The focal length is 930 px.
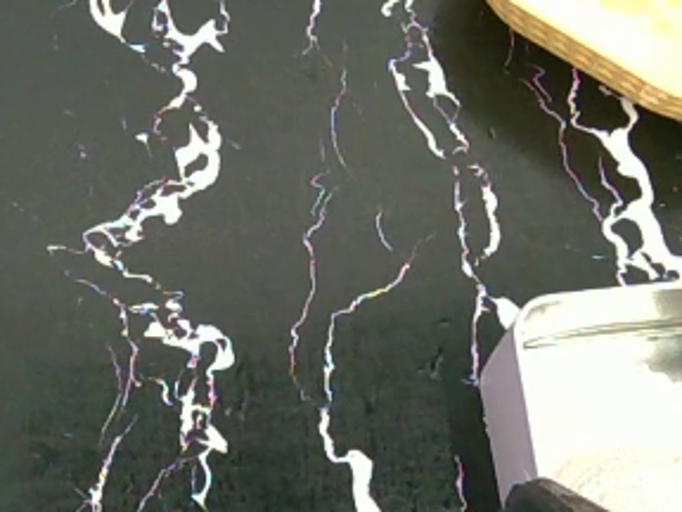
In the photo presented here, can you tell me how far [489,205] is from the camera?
0.333 metres

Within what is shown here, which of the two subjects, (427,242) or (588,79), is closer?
(427,242)

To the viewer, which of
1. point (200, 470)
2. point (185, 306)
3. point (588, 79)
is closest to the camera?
point (200, 470)

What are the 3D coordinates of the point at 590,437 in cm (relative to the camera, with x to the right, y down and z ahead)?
(7.5, 5.5, 28.3)

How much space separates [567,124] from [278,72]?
106 mm

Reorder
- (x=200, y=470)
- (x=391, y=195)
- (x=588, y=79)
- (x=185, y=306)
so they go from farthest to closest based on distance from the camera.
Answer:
1. (x=588, y=79)
2. (x=391, y=195)
3. (x=185, y=306)
4. (x=200, y=470)

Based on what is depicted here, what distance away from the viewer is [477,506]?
0.288m

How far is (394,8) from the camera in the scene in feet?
1.203

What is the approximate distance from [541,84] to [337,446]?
0.511 feet

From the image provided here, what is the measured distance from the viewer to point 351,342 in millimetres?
309

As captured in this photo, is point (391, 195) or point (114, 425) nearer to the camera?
point (114, 425)

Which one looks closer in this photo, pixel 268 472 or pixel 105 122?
pixel 268 472

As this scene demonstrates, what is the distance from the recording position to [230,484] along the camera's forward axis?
0.940 feet

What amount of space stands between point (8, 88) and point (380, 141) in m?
0.139

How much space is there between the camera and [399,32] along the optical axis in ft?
1.190

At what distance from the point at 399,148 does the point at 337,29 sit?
55mm

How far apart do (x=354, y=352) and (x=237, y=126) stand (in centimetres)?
9.5

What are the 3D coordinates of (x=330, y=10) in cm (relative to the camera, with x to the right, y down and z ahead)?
(-0.5, -9.1, 36.5)

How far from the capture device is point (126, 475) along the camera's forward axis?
0.286m

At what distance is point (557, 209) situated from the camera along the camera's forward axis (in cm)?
33.4

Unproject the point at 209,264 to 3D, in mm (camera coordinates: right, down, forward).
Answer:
(-46, 3, 319)

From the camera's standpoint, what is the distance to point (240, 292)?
12.38 inches

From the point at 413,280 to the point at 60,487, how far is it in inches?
5.35
